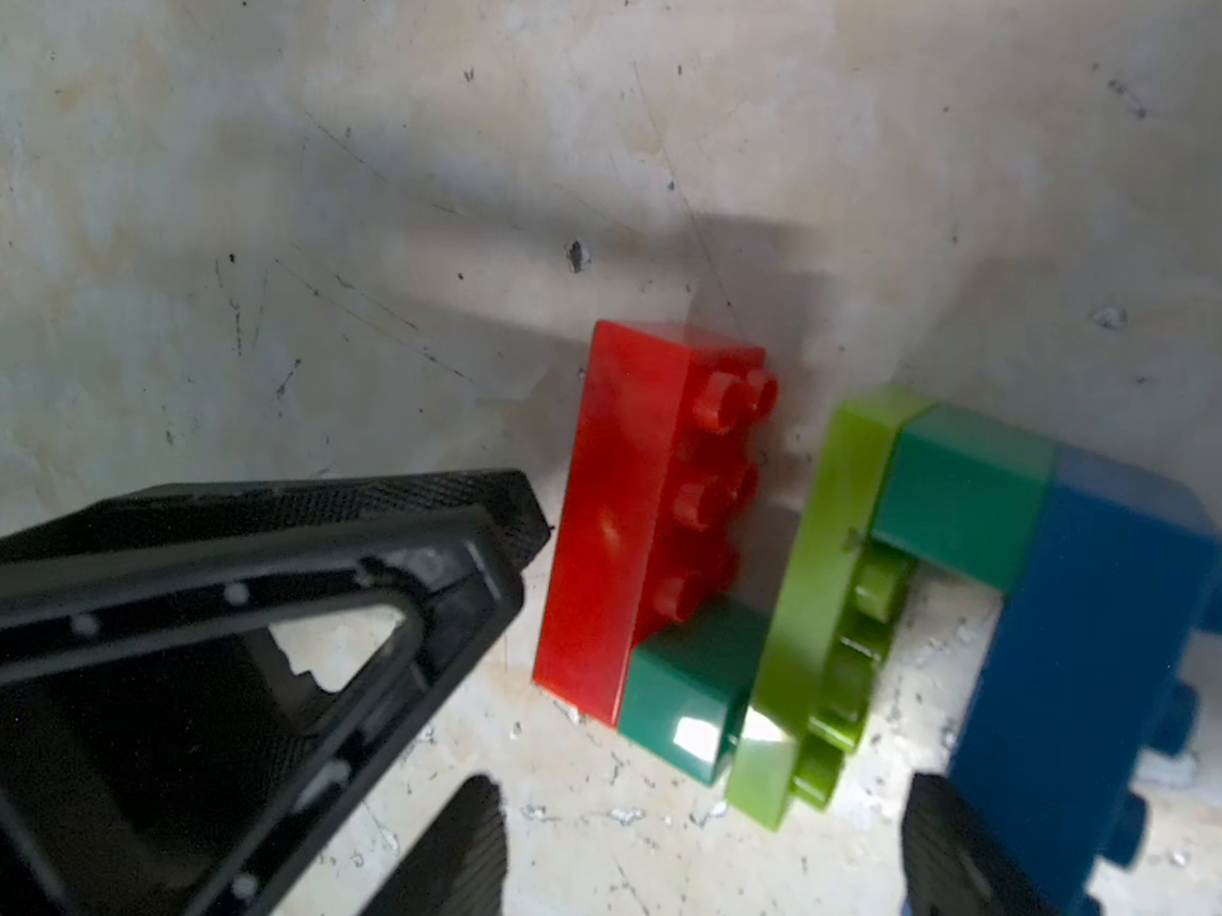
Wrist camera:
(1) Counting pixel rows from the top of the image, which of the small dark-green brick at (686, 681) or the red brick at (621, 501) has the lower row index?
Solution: The red brick
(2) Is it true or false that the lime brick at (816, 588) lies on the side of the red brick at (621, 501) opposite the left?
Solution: True
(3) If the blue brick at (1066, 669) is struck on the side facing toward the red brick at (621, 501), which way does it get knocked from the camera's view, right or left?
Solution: Right
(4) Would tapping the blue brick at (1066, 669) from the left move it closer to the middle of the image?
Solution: No
